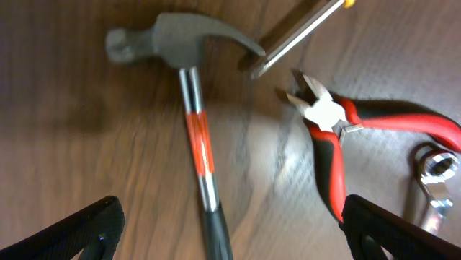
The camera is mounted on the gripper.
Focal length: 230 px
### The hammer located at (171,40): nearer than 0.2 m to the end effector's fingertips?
Yes

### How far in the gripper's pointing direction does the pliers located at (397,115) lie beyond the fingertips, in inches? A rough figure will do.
Roughly 2 in

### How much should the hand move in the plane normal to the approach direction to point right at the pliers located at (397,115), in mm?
Right by 92 mm, then up by 25 mm

